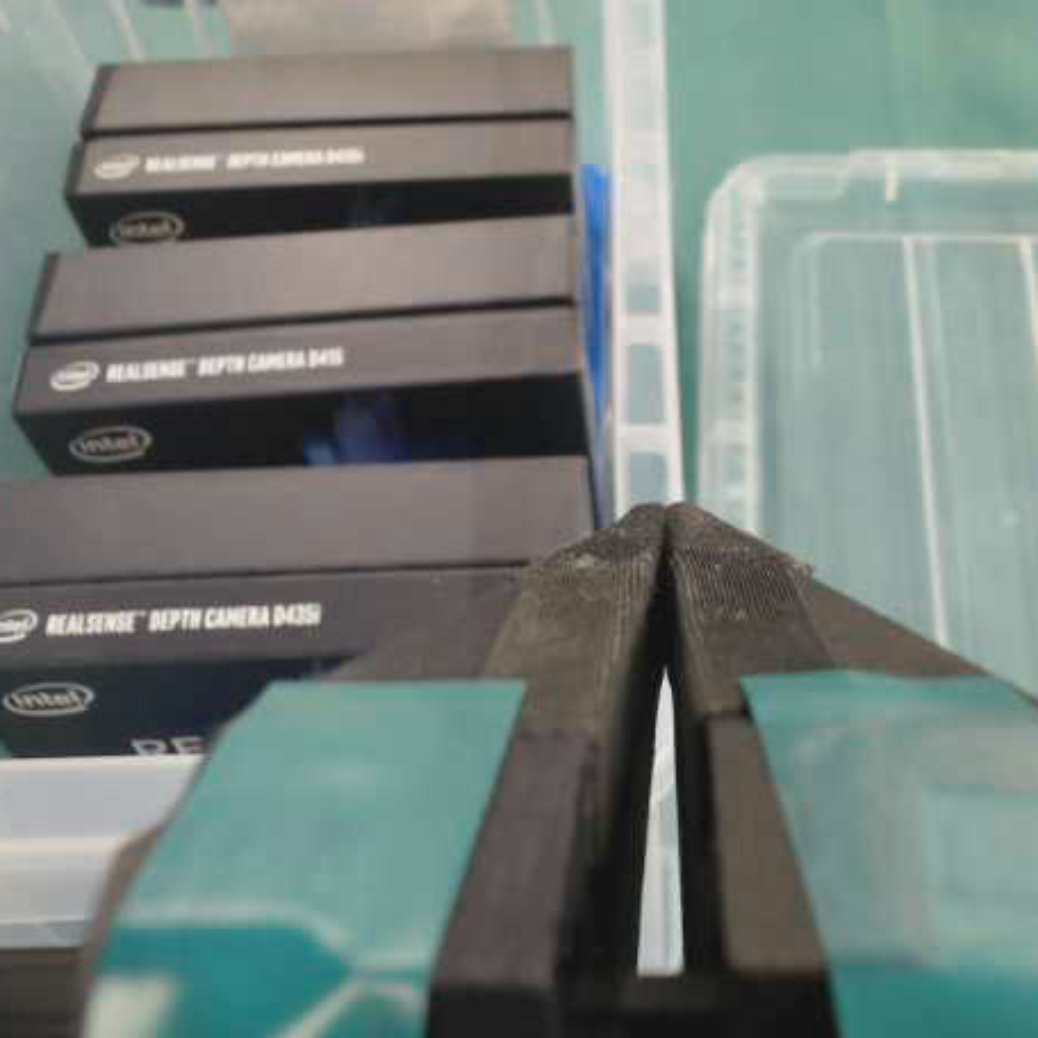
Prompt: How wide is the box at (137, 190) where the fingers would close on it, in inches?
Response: Approximately 1.2 inches

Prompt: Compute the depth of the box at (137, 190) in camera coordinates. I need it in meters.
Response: Approximately 0.409 meters

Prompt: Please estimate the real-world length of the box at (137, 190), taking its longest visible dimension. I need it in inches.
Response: Approximately 5.7 inches

